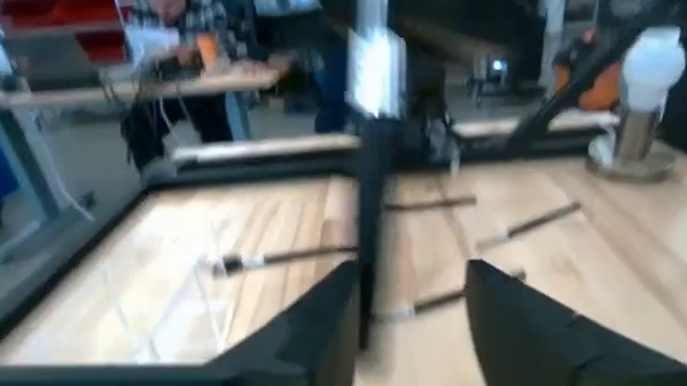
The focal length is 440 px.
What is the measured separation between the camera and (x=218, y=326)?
348 mm

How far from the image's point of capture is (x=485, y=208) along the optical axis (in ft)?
1.524

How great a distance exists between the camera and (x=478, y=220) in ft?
1.453

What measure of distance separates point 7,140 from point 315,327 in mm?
2811

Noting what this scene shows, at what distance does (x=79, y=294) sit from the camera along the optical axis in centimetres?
41.2

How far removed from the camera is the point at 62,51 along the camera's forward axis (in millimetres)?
1929

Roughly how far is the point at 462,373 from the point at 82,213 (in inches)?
106.14

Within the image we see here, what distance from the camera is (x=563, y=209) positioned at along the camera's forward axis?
1.447ft

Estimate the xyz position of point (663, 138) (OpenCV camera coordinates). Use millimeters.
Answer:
(428, -73, 546)

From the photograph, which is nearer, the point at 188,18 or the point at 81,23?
the point at 188,18

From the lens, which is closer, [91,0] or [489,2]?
[489,2]

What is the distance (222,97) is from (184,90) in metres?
0.303

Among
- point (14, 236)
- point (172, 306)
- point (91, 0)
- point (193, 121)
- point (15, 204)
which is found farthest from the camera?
point (91, 0)

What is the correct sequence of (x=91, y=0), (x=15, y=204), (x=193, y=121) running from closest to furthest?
1. (x=193, y=121)
2. (x=15, y=204)
3. (x=91, y=0)

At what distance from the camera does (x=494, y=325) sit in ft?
0.274

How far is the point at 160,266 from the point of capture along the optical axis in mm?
442

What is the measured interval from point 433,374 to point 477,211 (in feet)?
0.742

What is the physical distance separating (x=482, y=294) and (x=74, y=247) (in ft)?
1.615

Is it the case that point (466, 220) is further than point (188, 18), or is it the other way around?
point (188, 18)

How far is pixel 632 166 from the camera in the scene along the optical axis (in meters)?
0.476

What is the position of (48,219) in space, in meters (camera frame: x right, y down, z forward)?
(-1.618, 0.147, 2.501)

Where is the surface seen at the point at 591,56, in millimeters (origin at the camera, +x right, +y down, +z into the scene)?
(306, -168, 515)

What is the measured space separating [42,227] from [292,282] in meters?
2.543
